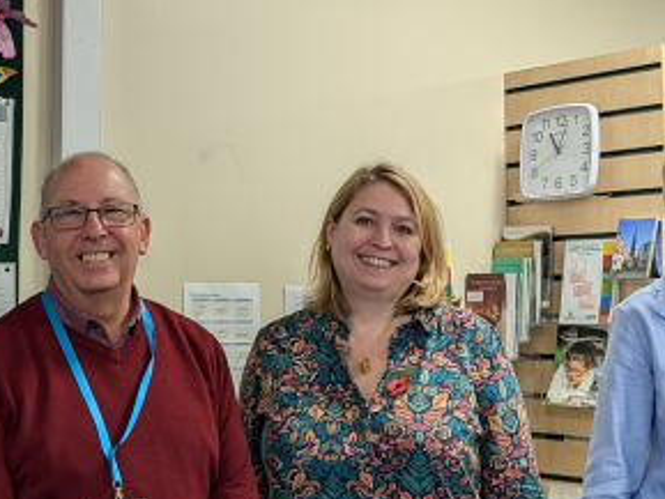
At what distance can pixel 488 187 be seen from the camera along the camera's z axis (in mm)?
3986

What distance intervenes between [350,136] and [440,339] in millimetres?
1412

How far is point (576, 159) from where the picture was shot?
3.78m

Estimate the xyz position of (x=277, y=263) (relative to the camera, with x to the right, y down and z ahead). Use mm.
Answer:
(-153, 36, 3454)

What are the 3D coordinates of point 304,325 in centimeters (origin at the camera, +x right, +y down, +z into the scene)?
(-5, 14, 237)

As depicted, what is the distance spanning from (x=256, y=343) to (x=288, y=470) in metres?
0.28

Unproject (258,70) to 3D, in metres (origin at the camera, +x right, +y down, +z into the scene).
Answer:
(-0.20, -0.49, 3.42)

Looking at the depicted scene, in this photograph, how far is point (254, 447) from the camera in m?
2.36

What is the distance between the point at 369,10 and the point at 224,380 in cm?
177

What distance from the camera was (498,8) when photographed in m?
4.03

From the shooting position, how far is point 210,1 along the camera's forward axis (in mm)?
3323

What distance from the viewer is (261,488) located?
2.35m

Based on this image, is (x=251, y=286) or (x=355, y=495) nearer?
(x=355, y=495)

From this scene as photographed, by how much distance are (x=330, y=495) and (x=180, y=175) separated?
4.17 ft

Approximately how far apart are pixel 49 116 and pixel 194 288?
1.94 feet

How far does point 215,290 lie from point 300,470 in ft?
3.75

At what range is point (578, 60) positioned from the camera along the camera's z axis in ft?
13.0

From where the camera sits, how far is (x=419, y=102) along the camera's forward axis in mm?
3812

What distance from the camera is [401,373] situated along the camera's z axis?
7.41 feet
